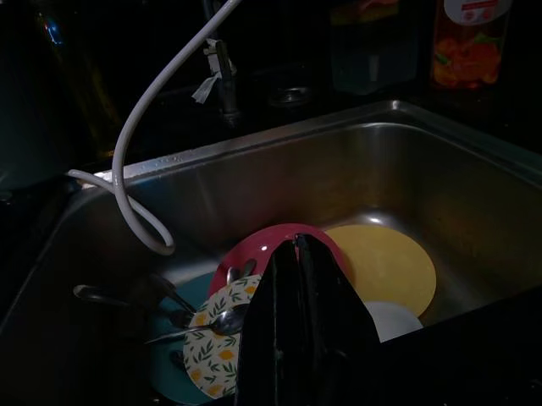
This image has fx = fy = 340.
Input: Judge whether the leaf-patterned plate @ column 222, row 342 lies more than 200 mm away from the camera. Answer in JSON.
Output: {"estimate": true}
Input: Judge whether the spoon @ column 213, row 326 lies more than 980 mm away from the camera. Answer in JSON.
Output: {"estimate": false}
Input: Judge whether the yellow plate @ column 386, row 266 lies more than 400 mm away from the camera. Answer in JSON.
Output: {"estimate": true}
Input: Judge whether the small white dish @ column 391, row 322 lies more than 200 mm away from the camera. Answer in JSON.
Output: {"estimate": true}
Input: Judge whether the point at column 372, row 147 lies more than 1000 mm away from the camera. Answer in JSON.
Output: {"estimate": false}
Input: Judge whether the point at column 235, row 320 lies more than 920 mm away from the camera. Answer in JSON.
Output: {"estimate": false}
